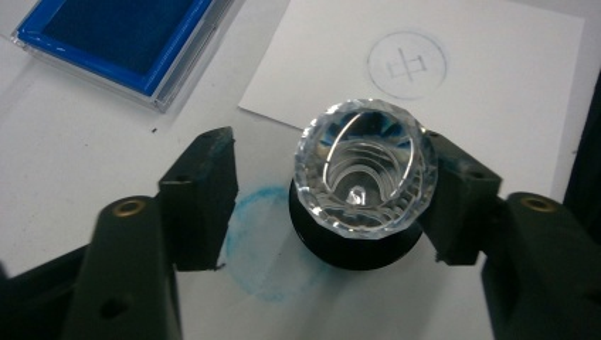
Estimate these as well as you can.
> Which one is deeper in the image, pixel (217,64) or pixel (421,250)?
(a) pixel (421,250)
(b) pixel (217,64)
b
> Which one is deeper in the image, pixel (425,159) or pixel (254,272)?
(a) pixel (254,272)
(b) pixel (425,159)
a
> Which one is deeper in the image, pixel (267,281) or pixel (9,180)?
(a) pixel (9,180)
(b) pixel (267,281)
a
> Along the viewing direction, how far away is pixel (468,125)?
(a) 67 millimetres
(b) 145 millimetres
(c) 315 millimetres
b
> Find the distance between pixel (217,64) and pixel (468,125).
(a) 35 millimetres
(b) 84 millimetres
(c) 54 millimetres
(d) 130 millimetres
d
